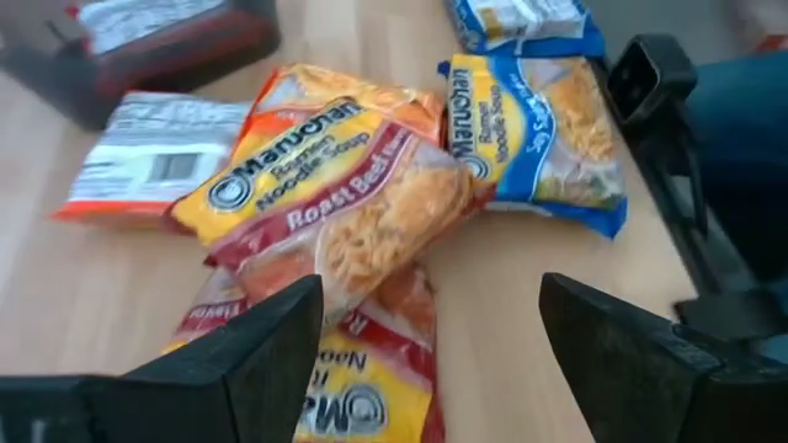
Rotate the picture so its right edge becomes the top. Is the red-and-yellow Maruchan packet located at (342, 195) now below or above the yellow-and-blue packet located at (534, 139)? below
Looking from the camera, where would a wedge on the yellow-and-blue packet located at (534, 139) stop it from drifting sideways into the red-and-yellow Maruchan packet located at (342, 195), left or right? left
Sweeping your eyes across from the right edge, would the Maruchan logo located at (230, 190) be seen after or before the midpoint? after
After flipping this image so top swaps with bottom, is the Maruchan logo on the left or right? left
